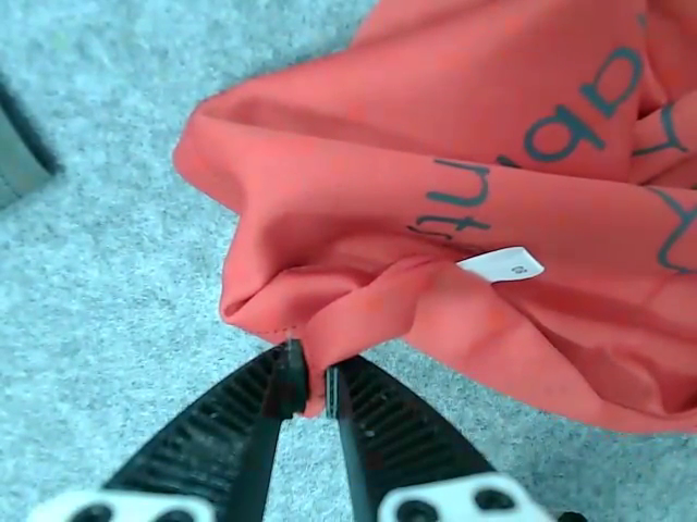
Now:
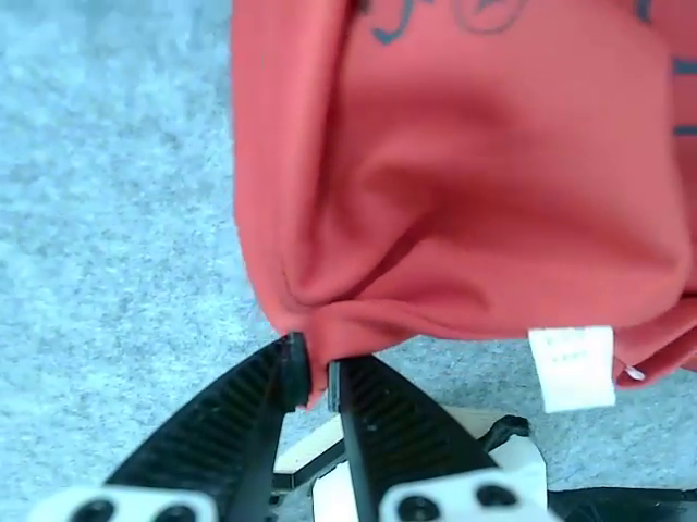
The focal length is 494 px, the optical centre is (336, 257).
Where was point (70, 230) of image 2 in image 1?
[109, 385]
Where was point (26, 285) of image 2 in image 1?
[85, 434]
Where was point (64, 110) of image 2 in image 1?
[90, 297]
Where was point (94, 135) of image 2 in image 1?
[113, 311]
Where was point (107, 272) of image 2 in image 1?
[142, 415]
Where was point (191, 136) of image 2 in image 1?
[181, 297]
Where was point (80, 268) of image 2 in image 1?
[121, 414]
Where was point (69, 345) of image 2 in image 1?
hidden
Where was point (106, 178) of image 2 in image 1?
[127, 341]
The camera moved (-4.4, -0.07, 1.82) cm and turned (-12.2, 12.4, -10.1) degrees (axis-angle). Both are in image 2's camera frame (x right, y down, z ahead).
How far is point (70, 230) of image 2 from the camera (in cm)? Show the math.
In image 1: (109, 385)
Lens distortion: small
With the camera's turn undone = (109, 385) rotated by (12.2, -12.4, 10.1) degrees = (-41, 231)
Parallax in x = -41 - 70 = -111 px
Pixels from centre = -41 - 336 = -377 px
Depth = (focal length × move right - pixels from centre × move ahead) / parallax = (494 × (-4.4) - (-377) × 1.82) / (-111) = (-2173.6 - (-686.14)) / (-111) = -1487.46 / (-111) = 13.4 cm
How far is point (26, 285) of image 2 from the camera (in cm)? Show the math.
In image 1: (85, 434)
Lens distortion: small
With the camera's turn undone = (85, 434) rotated by (12.2, -12.4, 10.1) degrees = (-74, 279)
Parallax in x = -74 - 26 = -100 px
Pixels from centre = -74 - 336 = -410 px
Depth = (focal length × move right - pixels from centre × move ahead) / parallax = (494 × (-4.4) - (-410) × 1.82) / (-100) = (-2173.6 - (-746.2)) / (-100) = -1427.4 / (-100) = 14.3 cm
